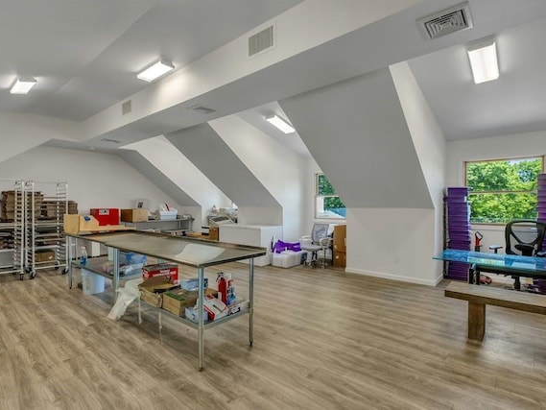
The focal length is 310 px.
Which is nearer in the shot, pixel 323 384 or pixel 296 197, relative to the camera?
pixel 323 384

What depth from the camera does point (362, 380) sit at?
2247 mm

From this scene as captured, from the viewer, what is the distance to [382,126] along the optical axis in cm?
381

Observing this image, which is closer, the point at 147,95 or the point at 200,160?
the point at 147,95

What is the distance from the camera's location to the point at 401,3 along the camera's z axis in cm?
195

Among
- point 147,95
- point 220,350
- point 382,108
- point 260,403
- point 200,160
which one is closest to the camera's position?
point 260,403

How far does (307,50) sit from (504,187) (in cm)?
463

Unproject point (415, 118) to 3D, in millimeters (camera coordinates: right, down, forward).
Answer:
(1862, -1123, 3912)

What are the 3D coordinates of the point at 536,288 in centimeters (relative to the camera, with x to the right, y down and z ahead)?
(377, 119, 423)

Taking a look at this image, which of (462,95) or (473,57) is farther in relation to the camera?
(462,95)

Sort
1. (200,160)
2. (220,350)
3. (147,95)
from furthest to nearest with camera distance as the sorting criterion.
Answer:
1. (200,160)
2. (147,95)
3. (220,350)

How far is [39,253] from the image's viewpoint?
5904mm

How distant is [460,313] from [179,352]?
314 centimetres

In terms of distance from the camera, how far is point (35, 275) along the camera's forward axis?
18.6 feet

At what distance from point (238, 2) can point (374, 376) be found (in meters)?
3.09

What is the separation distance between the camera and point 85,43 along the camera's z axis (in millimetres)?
2950

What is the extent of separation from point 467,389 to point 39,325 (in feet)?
13.2

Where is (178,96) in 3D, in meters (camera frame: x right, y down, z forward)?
(-1.14, -1.32, 3.79)

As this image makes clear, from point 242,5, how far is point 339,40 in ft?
2.78

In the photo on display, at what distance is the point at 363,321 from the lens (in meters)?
3.36

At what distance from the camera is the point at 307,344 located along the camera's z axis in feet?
9.31

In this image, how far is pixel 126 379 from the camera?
2318 millimetres

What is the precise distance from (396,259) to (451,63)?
305 cm
